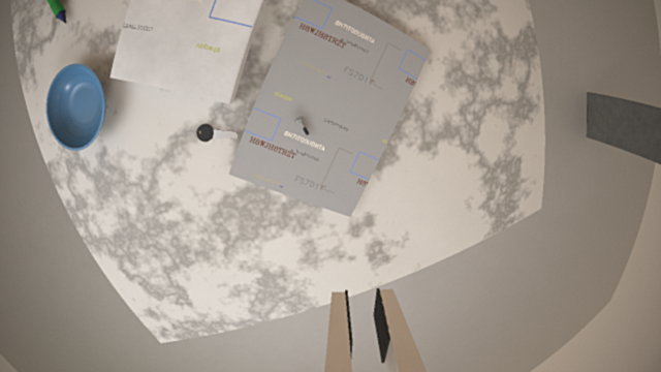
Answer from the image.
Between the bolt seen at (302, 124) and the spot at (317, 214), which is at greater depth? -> the spot at (317, 214)
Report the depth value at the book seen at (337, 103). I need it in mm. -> 277 mm
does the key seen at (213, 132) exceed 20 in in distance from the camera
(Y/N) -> N
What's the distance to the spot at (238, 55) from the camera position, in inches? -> 9.0 in
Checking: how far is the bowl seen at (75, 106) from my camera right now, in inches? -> 8.7 in
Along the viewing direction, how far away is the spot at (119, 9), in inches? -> 7.9 in
